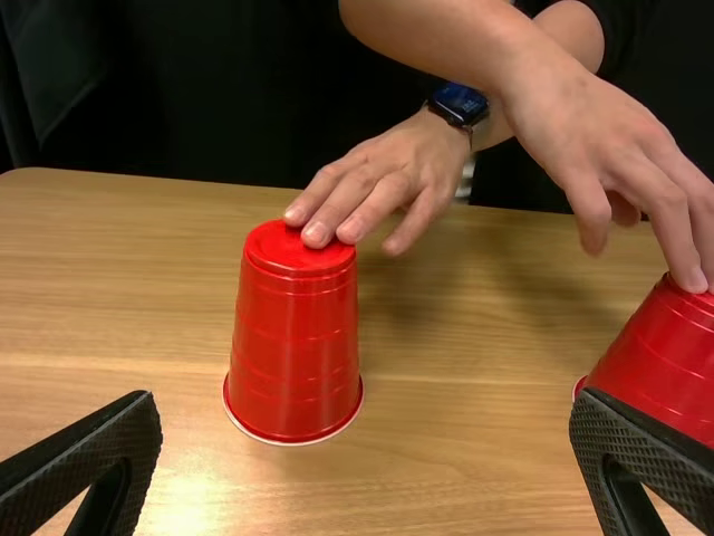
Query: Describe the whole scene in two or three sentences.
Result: Two red plastic cups are turned upside down on a light wooden table, and the one on the right is tilted and partly cut off by the edge of the photo. A person with crossed arms and a smartwatch on one wrist has a hand on each cup. The dark fingers of a gripper reach in from the bottom left and bottom right, and the background is mostly black.
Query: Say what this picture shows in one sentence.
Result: A person in dark clothing rests their hands on two upside-down red plastic cups on a wooden table, with a gripper's dark fingers at the lower edges.
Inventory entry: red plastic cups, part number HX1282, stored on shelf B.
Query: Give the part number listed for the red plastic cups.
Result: HX1282
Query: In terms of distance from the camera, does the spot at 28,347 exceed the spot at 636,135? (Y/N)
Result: Y
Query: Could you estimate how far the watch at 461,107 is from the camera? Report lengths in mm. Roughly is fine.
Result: 335 mm
